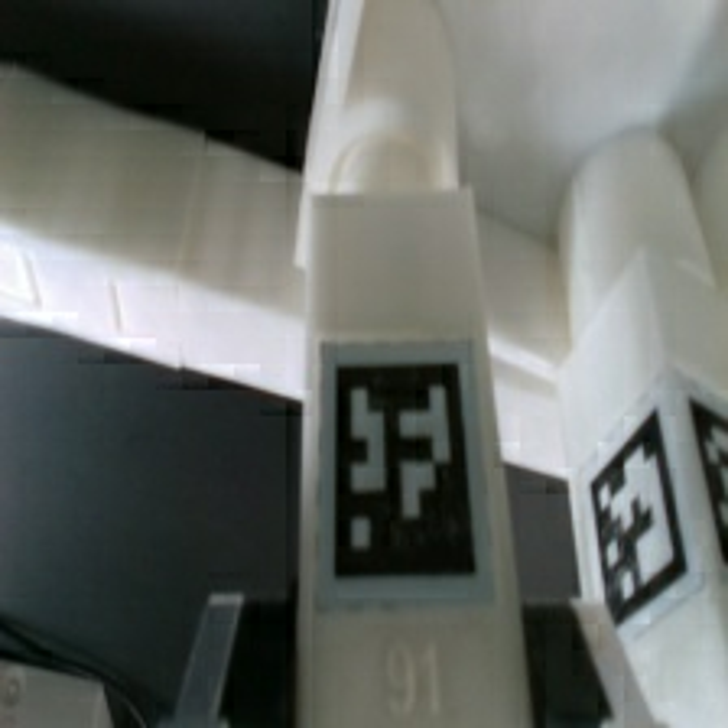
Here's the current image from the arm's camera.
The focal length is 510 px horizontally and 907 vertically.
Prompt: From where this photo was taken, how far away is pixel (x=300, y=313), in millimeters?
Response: 133 mm.

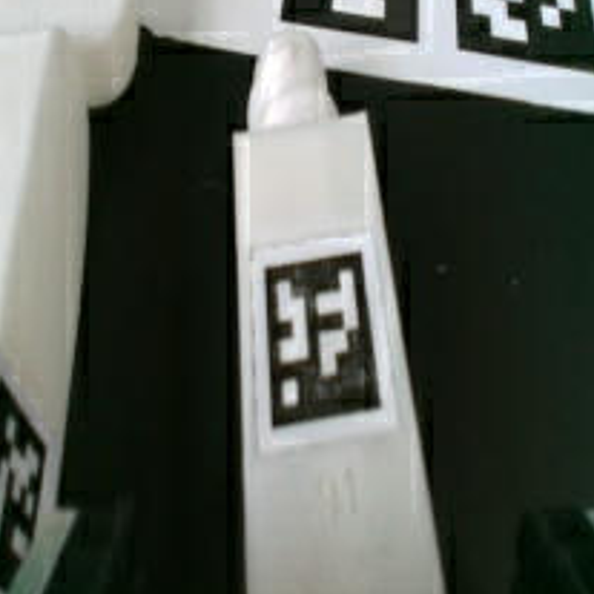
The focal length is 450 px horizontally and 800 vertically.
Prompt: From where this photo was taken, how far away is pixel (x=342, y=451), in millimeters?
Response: 77 mm.

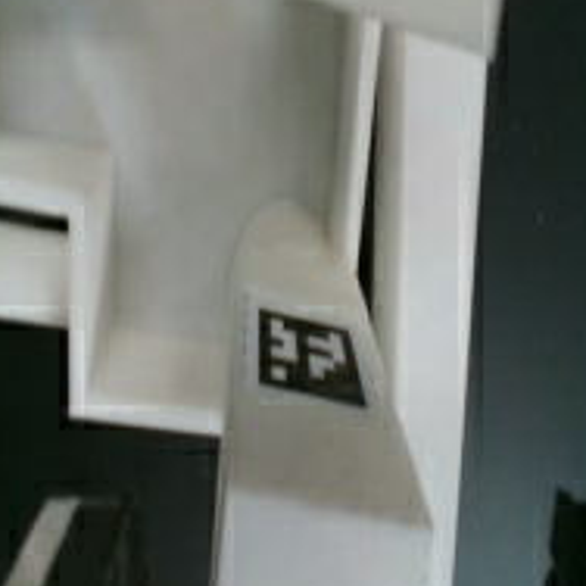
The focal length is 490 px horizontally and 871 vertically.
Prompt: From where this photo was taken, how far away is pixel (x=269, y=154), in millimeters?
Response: 147 mm.

